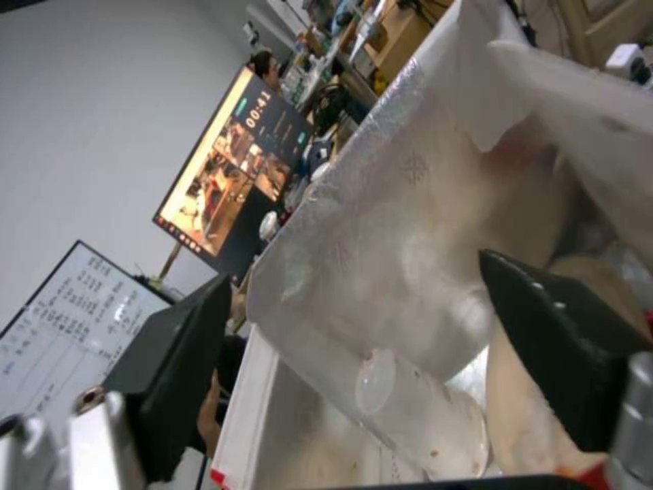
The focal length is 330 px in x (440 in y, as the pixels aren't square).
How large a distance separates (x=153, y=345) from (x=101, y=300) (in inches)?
103.22

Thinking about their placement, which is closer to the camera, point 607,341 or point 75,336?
point 607,341

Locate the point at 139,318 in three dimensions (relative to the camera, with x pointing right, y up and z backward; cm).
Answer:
(-132.6, -37.8, -234.7)

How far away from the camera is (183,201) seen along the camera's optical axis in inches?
46.52

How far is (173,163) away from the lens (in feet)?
10.519

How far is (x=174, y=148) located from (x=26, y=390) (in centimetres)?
201.9

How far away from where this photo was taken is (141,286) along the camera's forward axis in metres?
2.485

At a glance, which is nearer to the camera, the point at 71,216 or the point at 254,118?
the point at 254,118

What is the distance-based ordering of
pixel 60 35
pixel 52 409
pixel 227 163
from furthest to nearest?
pixel 60 35
pixel 52 409
pixel 227 163

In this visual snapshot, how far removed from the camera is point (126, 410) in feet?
0.240

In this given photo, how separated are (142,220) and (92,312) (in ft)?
2.557

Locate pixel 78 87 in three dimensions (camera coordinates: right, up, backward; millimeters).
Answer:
(-2206, 1078, -2921)

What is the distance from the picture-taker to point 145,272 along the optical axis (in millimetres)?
2610

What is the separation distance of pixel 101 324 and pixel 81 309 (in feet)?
0.454

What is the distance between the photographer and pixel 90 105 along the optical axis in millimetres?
2910

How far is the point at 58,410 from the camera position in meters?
1.812

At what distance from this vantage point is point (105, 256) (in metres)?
2.461

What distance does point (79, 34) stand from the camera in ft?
10.425

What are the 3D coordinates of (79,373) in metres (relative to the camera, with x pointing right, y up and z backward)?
(-1.471, -0.563, -1.954)

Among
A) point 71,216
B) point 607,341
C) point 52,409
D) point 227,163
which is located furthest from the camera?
point 71,216

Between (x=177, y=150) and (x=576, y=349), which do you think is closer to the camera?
(x=576, y=349)

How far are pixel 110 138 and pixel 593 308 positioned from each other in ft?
11.535

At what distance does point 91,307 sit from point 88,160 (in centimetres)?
106.5
